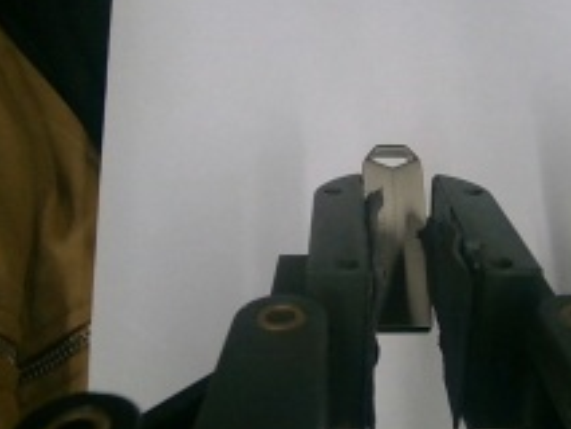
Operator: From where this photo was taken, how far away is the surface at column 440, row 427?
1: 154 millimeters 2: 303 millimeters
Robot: 1
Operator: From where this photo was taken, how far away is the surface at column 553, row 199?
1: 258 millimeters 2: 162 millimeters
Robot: 2
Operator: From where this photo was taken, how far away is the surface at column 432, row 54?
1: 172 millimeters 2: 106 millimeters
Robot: 1
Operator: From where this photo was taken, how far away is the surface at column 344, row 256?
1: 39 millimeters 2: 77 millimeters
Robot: 2
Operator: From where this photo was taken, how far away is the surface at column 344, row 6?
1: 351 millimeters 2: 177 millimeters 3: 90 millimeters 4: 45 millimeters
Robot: 2
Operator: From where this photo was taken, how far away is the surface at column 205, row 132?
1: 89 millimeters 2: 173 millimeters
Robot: 2
